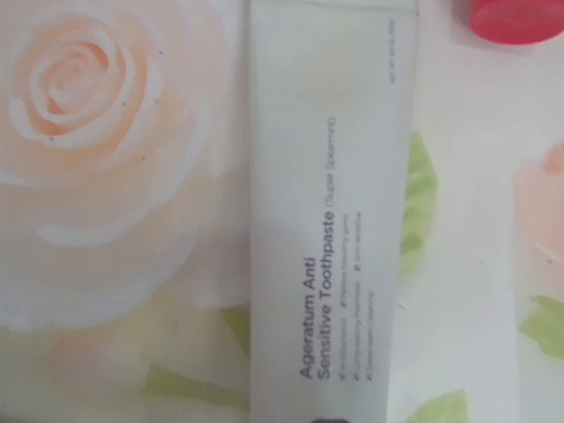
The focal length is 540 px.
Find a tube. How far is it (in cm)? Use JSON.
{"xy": [326, 225], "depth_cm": 13.4}
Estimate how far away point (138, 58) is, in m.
0.146
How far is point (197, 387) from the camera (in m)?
0.141
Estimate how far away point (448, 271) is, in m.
0.149
